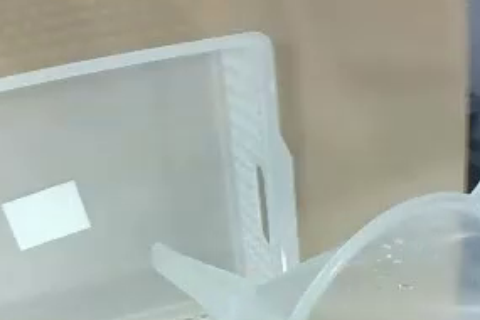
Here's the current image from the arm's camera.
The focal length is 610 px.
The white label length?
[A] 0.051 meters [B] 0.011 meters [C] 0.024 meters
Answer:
[A] 0.051 meters
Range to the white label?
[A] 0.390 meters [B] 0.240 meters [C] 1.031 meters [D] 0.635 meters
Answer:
[A] 0.390 meters
